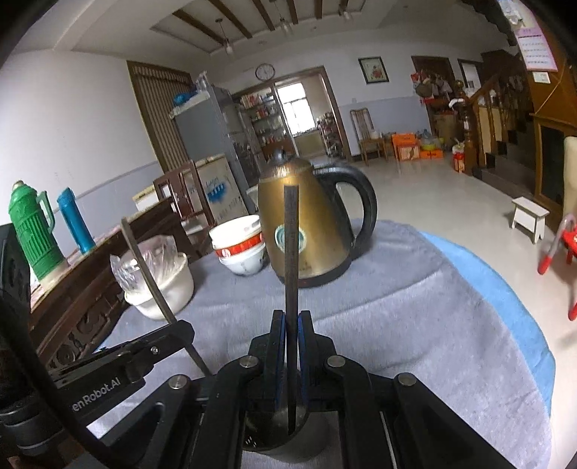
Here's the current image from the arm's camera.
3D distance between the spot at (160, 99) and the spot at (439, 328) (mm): 3333
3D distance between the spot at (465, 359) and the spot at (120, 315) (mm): 785
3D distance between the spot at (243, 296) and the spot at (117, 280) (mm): 296
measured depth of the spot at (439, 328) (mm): 231
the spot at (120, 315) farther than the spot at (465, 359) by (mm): 336
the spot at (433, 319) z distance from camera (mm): 249
